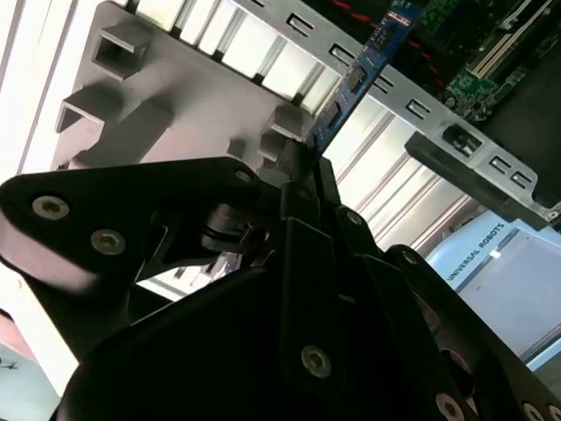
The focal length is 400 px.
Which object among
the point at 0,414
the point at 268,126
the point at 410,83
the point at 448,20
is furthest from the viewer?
the point at 0,414

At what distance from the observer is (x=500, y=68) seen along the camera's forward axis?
1.042 ft

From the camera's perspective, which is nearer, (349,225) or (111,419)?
(111,419)

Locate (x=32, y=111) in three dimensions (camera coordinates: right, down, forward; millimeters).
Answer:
(-236, -94, 367)

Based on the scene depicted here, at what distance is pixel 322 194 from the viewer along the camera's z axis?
13.9 cm

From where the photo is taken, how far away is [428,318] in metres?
0.106

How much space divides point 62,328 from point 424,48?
7.17 inches

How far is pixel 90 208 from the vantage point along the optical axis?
0.261 feet

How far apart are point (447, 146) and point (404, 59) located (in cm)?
4.7

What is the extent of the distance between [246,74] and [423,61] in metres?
0.190

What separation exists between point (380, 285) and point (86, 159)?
8.26 inches

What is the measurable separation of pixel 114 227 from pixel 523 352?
0.564m

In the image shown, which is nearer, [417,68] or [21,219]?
[21,219]

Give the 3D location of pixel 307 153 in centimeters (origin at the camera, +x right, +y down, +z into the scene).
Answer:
(1.1, -2.3, 15.9)

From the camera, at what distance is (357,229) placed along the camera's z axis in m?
0.125

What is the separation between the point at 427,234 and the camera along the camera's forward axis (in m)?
0.425

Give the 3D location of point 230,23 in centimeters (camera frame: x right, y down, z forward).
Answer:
(-4.2, -15.5, 32.1)

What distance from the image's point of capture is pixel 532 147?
0.931ft

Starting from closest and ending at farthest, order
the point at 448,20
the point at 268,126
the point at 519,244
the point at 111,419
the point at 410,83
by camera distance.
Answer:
1. the point at 111,419
2. the point at 410,83
3. the point at 448,20
4. the point at 268,126
5. the point at 519,244

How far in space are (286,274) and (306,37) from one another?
0.122 m

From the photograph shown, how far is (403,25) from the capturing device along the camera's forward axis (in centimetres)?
13.2

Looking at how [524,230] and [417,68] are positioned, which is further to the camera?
[524,230]

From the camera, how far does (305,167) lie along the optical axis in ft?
0.484
